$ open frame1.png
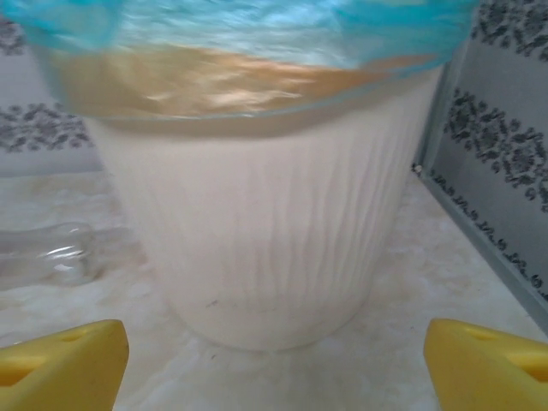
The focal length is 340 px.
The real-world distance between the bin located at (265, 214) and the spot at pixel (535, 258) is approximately 361 millimeters.
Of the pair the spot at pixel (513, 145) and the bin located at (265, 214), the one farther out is the spot at pixel (513, 145).
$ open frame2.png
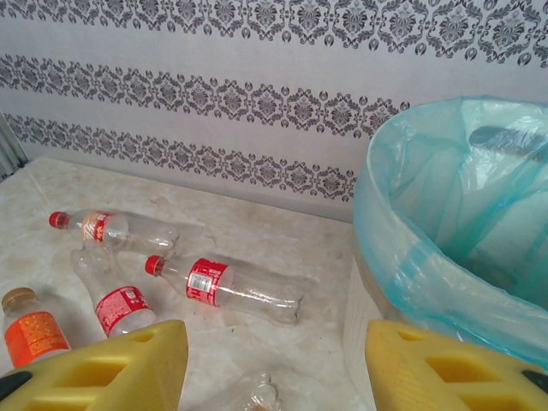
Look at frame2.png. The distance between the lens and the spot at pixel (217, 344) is 462 millimeters.
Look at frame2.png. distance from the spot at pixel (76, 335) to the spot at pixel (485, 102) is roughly 587 millimeters
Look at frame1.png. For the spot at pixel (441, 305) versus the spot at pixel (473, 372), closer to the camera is the spot at pixel (473, 372).
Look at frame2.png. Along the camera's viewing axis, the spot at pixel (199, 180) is 697 millimeters out.
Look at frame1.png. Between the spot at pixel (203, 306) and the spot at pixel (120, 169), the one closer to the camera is the spot at pixel (120, 169).
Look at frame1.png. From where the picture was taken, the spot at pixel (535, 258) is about 371 millimeters away.
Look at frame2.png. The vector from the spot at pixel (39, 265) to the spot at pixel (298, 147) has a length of 479 millimeters.
